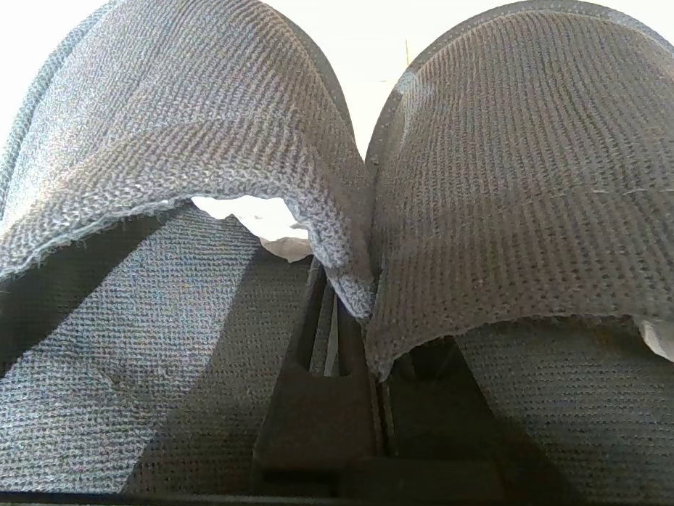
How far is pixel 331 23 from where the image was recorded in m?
0.446

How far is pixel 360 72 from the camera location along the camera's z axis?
458 millimetres

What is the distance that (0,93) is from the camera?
460 mm

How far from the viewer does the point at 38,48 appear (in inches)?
17.53

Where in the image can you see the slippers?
[360,172]

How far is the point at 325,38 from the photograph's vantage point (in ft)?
1.457
